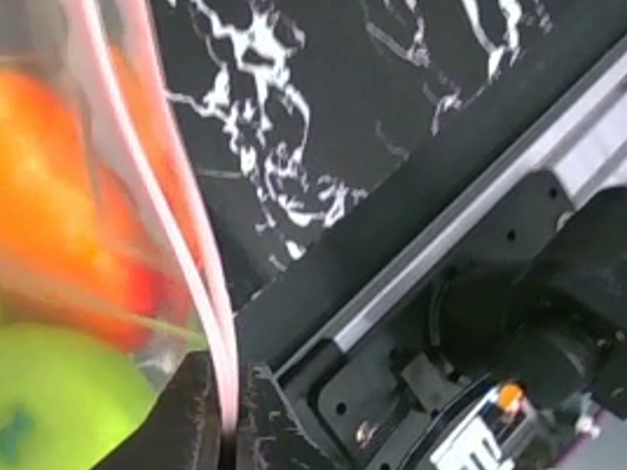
Operator: please estimate depth for the spot at pixel (445,122)
Tell me briefly.
Robot: 50.5 cm, roughly.
Operator: I want the depth gap: how far behind the spot at pixel (436,410) is the spot at pixel (539,59)? Tell me briefly.
Robot: by 7.7 cm
Operator: How far does the spot at pixel (487,242) lie from the point of view of this shot? Tell me briefly.
Robot: Looks like 50.0 cm.
Operator: What's the depth of the spot at pixel (422,253) in this frame? Tell me briefly.
Robot: About 48.3 cm.
